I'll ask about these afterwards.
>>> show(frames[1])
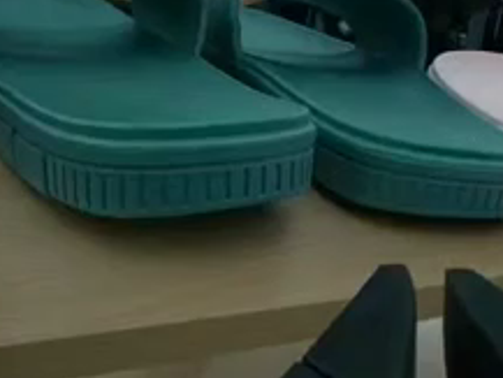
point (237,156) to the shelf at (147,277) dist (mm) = 40
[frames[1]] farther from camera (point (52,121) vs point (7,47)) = point (7,47)
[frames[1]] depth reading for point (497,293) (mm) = 92
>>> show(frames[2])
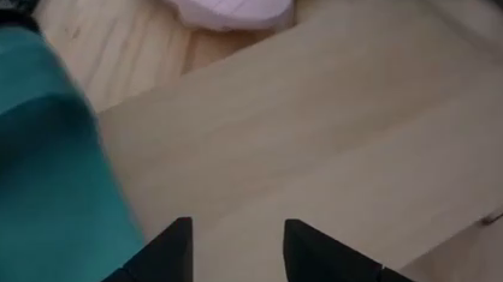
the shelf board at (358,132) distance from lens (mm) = 280
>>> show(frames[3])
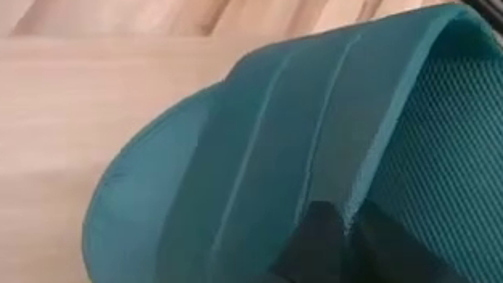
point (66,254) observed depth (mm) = 287
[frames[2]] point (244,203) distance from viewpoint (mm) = 246
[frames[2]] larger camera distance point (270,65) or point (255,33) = point (255,33)
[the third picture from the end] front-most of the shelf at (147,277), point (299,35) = shelf at (147,277)
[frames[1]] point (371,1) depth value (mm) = 358
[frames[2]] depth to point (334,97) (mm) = 296
